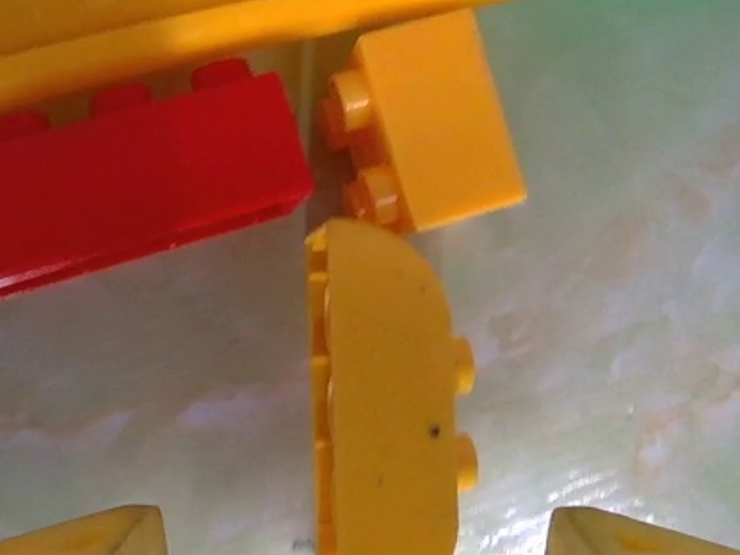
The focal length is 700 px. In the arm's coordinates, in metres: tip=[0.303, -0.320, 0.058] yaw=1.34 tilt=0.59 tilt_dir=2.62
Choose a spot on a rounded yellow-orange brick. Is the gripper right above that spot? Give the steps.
Rounded yellow-orange brick: at (383, 442)
Where the gripper would land: (343, 480)
Offset right in the picture ≈ 0.006 m
Offset up in the picture ≈ 0.005 m
Picture right, in the arm's axes = (cos(yaw), sin(yaw)) = (cos(1.34), sin(1.34)) = (0.229, 0.973)
Picture up, in the arm's axes = (-sin(yaw), cos(yaw)) = (-0.973, 0.229)
Move = offset right × picture right + offset up × picture up = 0.006 × (0.229, 0.973) + 0.005 × (-0.973, 0.229) = (-0.003, 0.007) m
New position = tip + move = (0.303, -0.320) + (-0.003, 0.007) = (0.300, -0.313) m
Distance to move = √((-0.003)² + 0.007²) = 0.008 m
Lined up (within 0.02 m)? 0.008 < 0.02, so yes
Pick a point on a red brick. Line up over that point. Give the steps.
Red brick: at (72, 200)
Where the gripper would land: (343, 480)
Offset right in the picture ≈ -0.039 m
Offset up in the picture ≈ 0.041 m
Picture right, in the arm's axes = (cos(yaw), sin(yaw)) = (cos(1.34), sin(1.34)) = (0.229, 0.973)
Picture up, in the arm's axes = (-sin(yaw), cos(yaw)) = (-0.973, 0.229)
Move = offset right × picture right + offset up × picture up = -0.039 × (0.229, 0.973) + 0.041 × (-0.973, 0.229) = (-0.049, -0.029) m
New position = tip + move = (0.303, -0.320) + (-0.049, -0.029) = (0.254, -0.349) m
Distance to move = √((-0.049)² + (-0.029)²) = 0.057 m
Lined up to begin with (within 0.02 m)? 0.057 ≥ 0.02, so no
